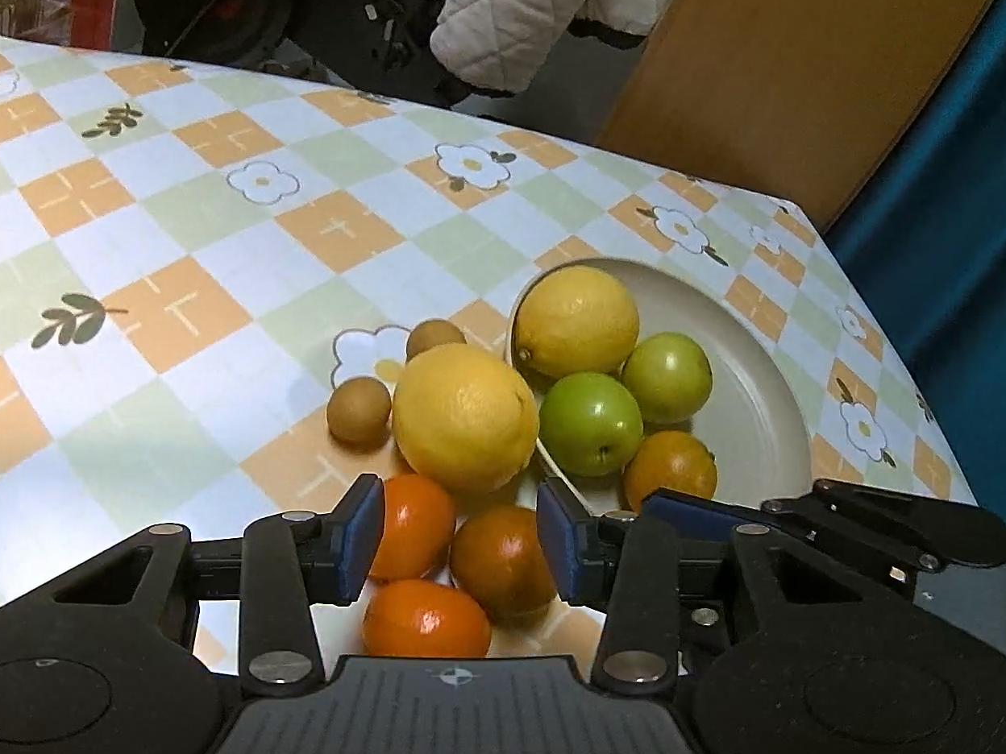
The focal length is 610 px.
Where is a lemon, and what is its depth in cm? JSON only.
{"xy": [464, 419], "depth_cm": 21.6}
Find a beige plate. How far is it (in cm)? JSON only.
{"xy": [751, 426], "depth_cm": 33.0}
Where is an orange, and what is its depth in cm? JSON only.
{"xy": [411, 619], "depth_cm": 18.3}
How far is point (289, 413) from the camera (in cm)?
25.1
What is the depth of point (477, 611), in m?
0.193
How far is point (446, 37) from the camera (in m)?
0.769
